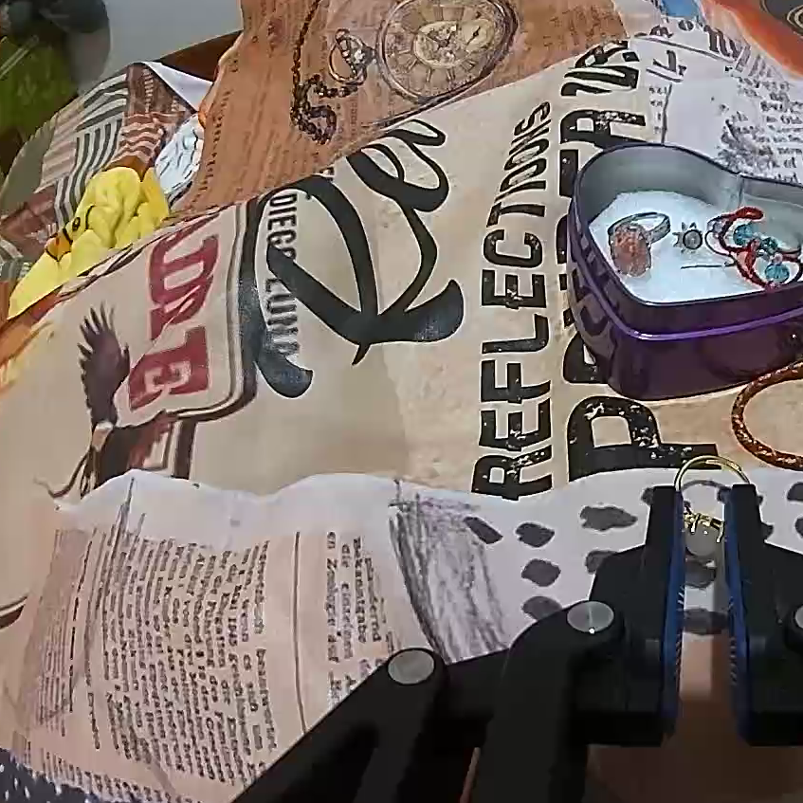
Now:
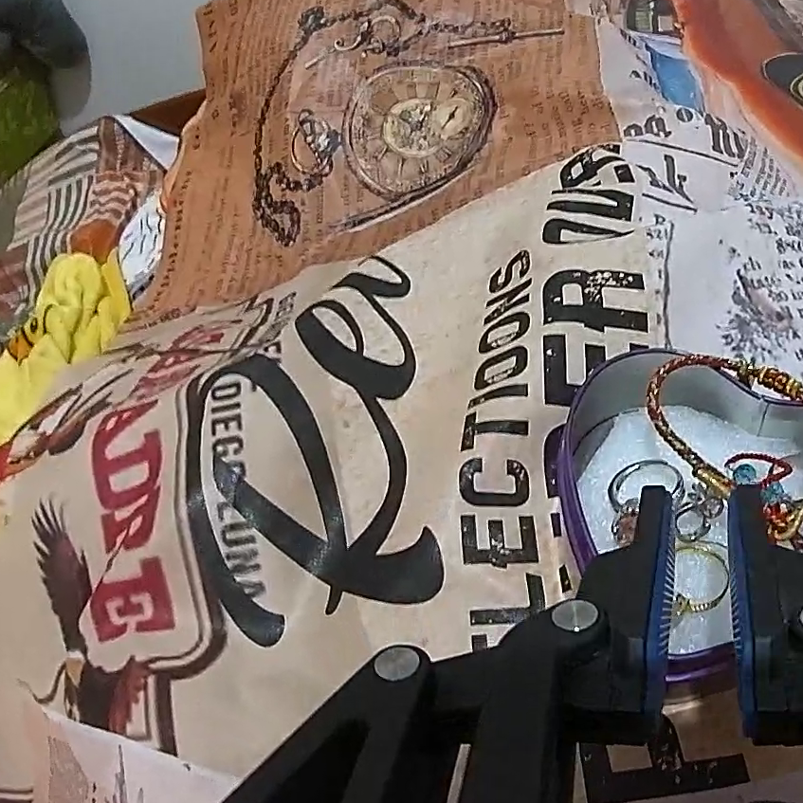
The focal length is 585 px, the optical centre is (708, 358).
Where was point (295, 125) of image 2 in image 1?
[332, 42]
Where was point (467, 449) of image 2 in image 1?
[492, 225]
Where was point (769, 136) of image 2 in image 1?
[765, 53]
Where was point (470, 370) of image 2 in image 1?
[496, 182]
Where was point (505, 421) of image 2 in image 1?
[525, 205]
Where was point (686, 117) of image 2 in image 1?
[687, 26]
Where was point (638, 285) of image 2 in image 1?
[640, 123]
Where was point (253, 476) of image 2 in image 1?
[301, 259]
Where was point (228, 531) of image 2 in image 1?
[272, 301]
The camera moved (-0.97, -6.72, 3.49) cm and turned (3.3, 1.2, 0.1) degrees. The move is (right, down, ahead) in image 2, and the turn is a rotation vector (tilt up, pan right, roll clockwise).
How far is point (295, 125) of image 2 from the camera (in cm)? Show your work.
In image 1: (332, 42)
Lens distortion: too large to triangulate
Estimated depth: about 33.8 cm
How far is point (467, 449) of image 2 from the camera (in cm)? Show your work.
In image 1: (492, 225)
Lens distortion: too large to triangulate
Estimated depth: about 17.2 cm
